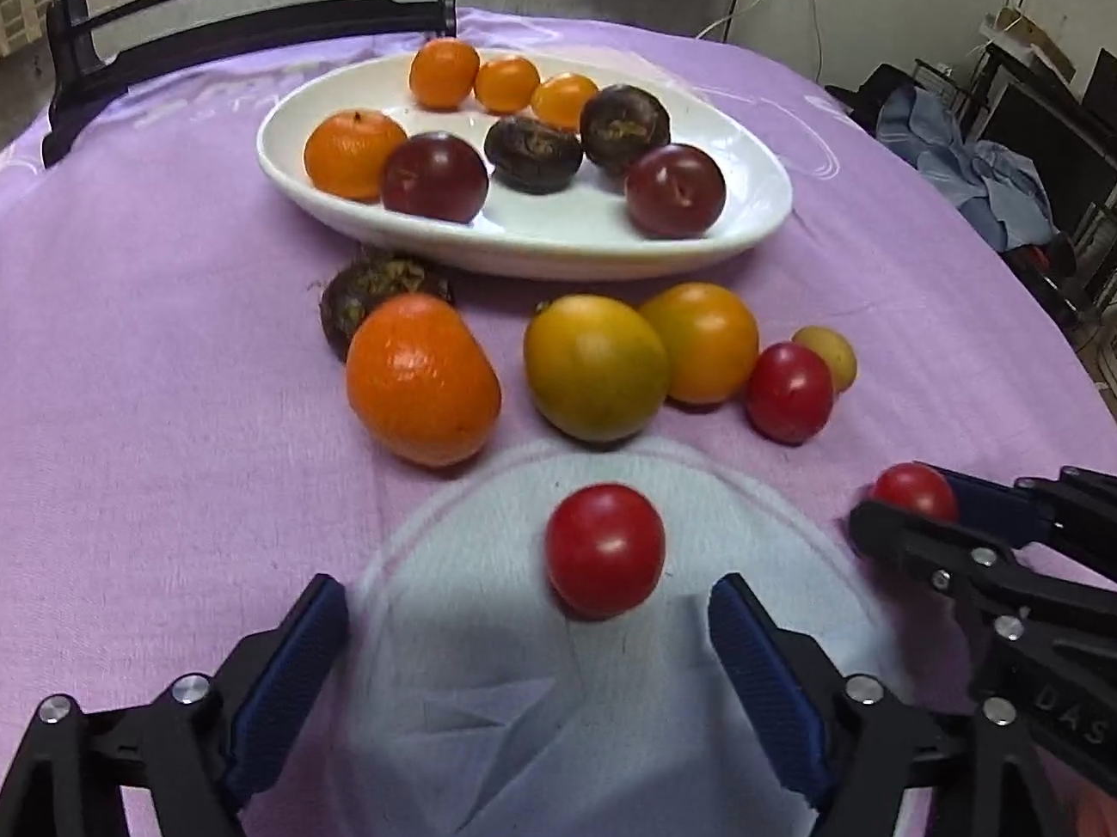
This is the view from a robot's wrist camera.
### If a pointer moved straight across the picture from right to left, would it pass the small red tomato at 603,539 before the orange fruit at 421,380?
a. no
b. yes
b

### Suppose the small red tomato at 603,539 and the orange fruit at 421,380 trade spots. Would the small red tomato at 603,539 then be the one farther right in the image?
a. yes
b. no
b

